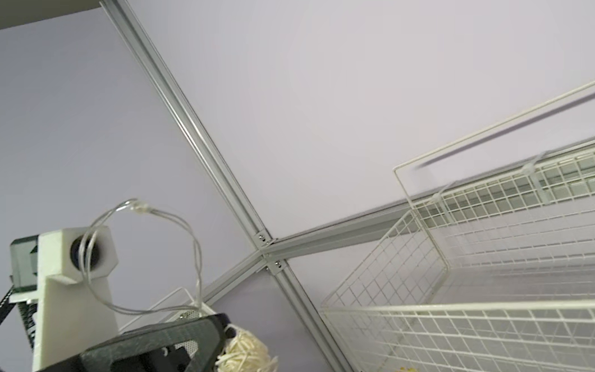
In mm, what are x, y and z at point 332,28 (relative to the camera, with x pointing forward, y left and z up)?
(406, -40, 155)

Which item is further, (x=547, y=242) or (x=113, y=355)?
(x=547, y=242)

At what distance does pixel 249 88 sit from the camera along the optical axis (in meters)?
0.605

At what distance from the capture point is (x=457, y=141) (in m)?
0.327

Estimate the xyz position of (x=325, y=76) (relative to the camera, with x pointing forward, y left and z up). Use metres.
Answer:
(0.450, -0.037, 0.119)

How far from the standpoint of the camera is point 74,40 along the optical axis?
791mm

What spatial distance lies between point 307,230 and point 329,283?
0.112 m

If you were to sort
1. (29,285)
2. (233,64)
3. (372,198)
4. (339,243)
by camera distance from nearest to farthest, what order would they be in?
(29,285), (372,198), (339,243), (233,64)

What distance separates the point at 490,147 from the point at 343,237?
0.276 meters

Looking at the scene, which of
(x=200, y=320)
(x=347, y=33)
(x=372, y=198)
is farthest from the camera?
(x=372, y=198)

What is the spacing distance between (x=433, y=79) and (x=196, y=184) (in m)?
0.584

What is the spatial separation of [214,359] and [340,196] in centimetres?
35.4

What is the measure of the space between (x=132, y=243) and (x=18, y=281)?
0.500 metres

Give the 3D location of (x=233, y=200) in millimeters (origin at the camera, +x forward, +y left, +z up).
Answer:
(819, 121, -29)

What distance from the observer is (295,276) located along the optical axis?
2.690ft

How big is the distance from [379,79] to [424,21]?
8.1 centimetres

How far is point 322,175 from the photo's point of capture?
55.4cm

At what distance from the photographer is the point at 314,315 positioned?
0.825m

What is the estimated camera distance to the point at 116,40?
2.685 ft

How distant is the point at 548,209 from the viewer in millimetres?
288

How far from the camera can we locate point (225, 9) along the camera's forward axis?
1.813 feet

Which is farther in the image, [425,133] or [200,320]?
[425,133]

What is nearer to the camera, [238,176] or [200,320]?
[200,320]
